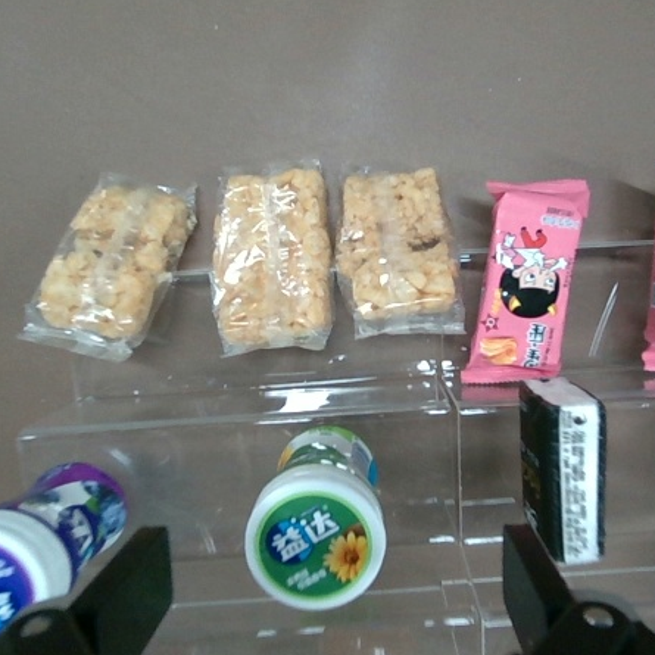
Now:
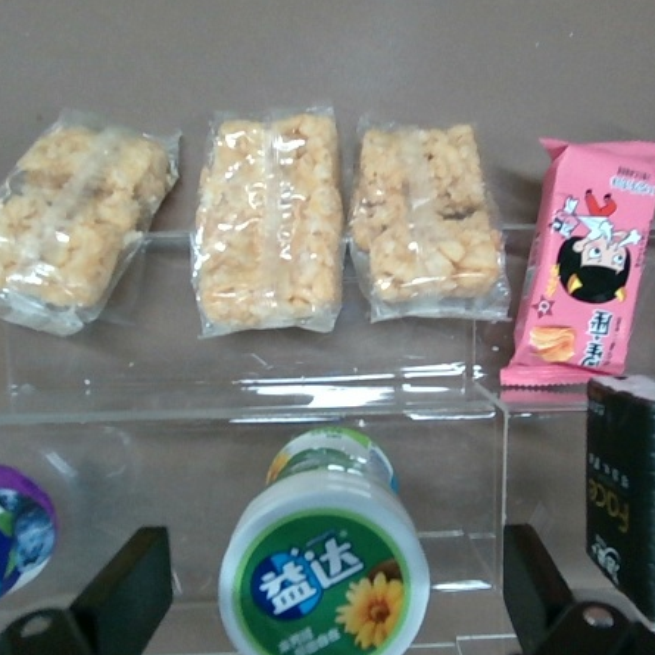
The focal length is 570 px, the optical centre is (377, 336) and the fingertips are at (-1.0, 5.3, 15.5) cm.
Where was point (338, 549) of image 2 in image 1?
[322, 517]
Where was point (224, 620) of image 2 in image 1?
[250, 567]
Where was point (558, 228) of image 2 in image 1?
[500, 259]
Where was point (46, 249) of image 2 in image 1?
[100, 295]
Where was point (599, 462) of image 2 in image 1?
[524, 447]
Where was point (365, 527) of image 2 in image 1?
[339, 503]
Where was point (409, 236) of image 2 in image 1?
[382, 269]
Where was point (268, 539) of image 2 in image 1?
[276, 512]
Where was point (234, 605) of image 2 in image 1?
[256, 557]
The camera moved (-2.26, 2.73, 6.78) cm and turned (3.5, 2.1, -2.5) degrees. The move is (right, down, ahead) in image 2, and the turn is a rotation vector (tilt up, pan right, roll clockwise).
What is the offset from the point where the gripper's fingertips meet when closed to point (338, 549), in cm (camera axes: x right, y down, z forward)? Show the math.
In image 1: (322, 517)
Lens distortion: small
Without the rotation = (322, 517) rotated by (-3.5, -2.1, 2.5) degrees = (291, 554)
Parallax in x = 291 - 338 = -47 px
Pixels from centre = 291 - 377 = -86 px
Depth = (focal length × move right - pixels from centre × move ahead) / parallax = (570 × (-2.26) - (-86) × 6.78) / (-47) = (-1288.2 - (-583.08)) / (-47) = -705.12 / (-47) = 15.0 cm
Right of the camera = (x - centre x) × depth / focal length = (338 - 377) × 15.0 / 570 = -1.0 cm
Down from the camera = (y - centre y) × depth / focal length = (549 - 336) × 15.0 / 570 = 5.6 cm
Offset = (right, down, depth) - fingertips = (-1.0, 5.6, 15.0) - (-1.0, 5.3, 15.5) = (0.0, 0.3, -0.5) cm
Between the fingers? yes
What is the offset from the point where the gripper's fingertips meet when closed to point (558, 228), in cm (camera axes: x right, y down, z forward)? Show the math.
In image 1: (500, 259)
Lens distortion: small
Without the rotation = (500, 259) rotated by (-3.5, -2.1, 2.5) degrees = (480, 300)
Parallax in x = 480 - 558 = -78 px
Pixels from centre = 480 - 377 = 103 px
Depth = (focal length × move right - pixels from centre × move ahead) / parallax = (570 × (-2.26) - 103 × 6.78) / (-78) = (-1288.2 - 698.34) / (-78) = -1986.54 / (-78) = 25.5 cm
Right of the camera = (x - centre x) × depth / focal length = (558 - 377) × 25.5 / 570 = 8.1 cm
Down from the camera = (y - centre y) × depth / focal length = (228 - 336) × 25.5 / 570 = -4.8 cm
Offset = (right, down, depth) - fingertips = (8.1, -4.8, 25.5) - (-1.0, 5.3, 15.5) = (9.1, -10.1, 10.0) cm
Between the fingers? no
